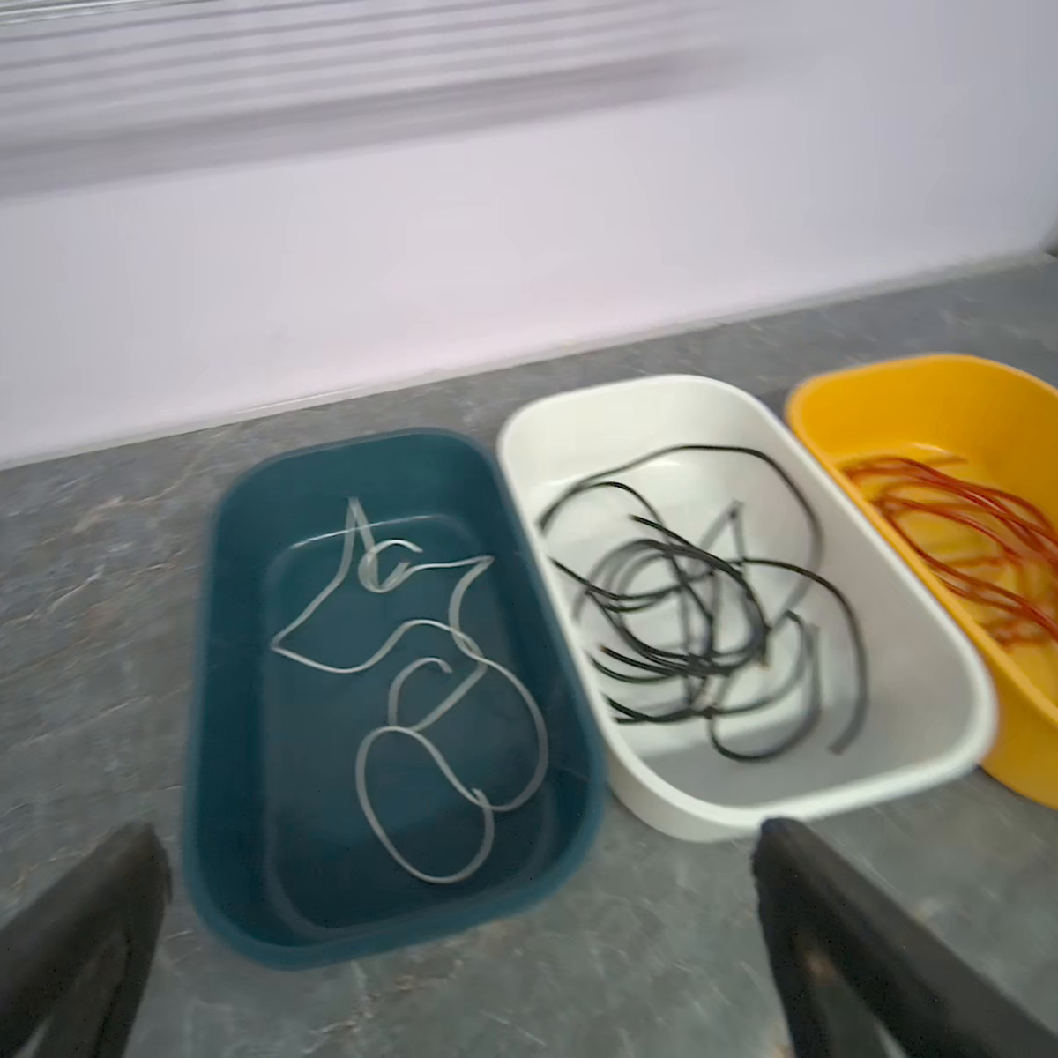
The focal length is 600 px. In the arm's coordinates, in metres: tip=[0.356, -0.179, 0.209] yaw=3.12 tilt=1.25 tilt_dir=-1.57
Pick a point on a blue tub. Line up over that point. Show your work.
Blue tub: pixel (303, 890)
Spot straight below the gripper: (467, 1036)
Gap right in the picture ≈ -0.071 m
Gap up in the picture ≈ 0.046 m
Picture right, in the arm's axes = (cos(yaw), sin(yaw)) = (cos(3.12), sin(3.12)) = (-1.000, 0.022)
Picture up, in the arm's axes = (-sin(yaw), cos(yaw)) = (-0.022, -1.000)
Move = gap right × picture right + gap up × picture up = -0.071 × (-1.000, 0.022) + 0.046 × (-0.022, -1.000) = (0.070, -0.048) m
New position = tip + move = (0.356, -0.179) + (0.070, -0.048) = (0.426, -0.227) m
Length of the move = √(0.070² + (-0.048)²) = 0.085 m
Lined up before moving (within 0.02 m)? 0.085 ≥ 0.02, so no
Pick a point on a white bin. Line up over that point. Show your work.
White bin: pixel (709, 479)
Spot straight below the gripper: (467, 1036)
Gap right in the picture ≈ 0.168 m
Gap up in the picture ≈ 0.263 m
Picture right, in the arm's axes = (cos(yaw), sin(yaw)) = (cos(3.12), sin(3.12)) = (-1.000, 0.022)
Picture up, in the arm's axes = (-sin(yaw), cos(yaw)) = (-0.022, -1.000)
Move = gap right × picture right + gap up × picture up = 0.168 × (-1.000, 0.022) + 0.263 × (-0.022, -1.000) = (-0.174, -0.259) m
New position = tip + move = (0.356, -0.179) + (-0.174, -0.259) = (0.182, -0.438) m
Length of the move = √((-0.174)² + (-0.259)²) = 0.312 m
Lined up before moving (within 0.02 m)? 0.312 ≥ 0.02, so no
